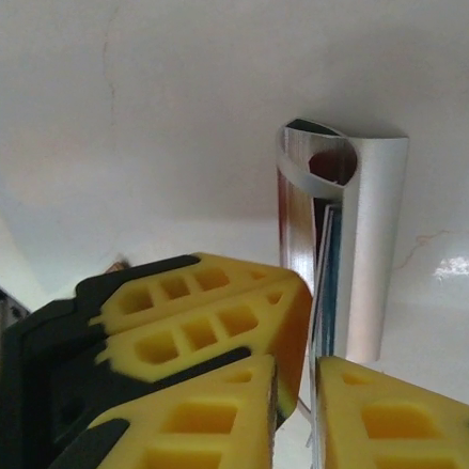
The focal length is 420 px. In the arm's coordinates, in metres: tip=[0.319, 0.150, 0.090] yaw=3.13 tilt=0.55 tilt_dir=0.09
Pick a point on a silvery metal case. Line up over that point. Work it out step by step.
Silvery metal case: at (371, 234)
Going straight down, the gripper lands at: (410, 227)
Offset right in the image ≈ -0.011 m
Offset up in the image ≈ -0.001 m
Image right, in the arm's axes = (cos(yaw), sin(yaw)) = (cos(3.13), sin(3.13)) = (-1.000, 0.012)
Image up, in the arm's axes = (-sin(yaw), cos(yaw)) = (-0.012, -1.000)
Move = offset right · image right + offset up · image up = -0.011 · (-1.000, 0.012) + (-0.001) · (-0.012, -1.000) = (0.011, 0.001) m
Target = tip + move = (0.319, 0.150) + (0.011, 0.001) = (0.330, 0.151) m
Length of the move = √(0.011² + 0.001²) = 0.011 m
Already lined up (within 0.02 m)? 0.011 < 0.02, so yes
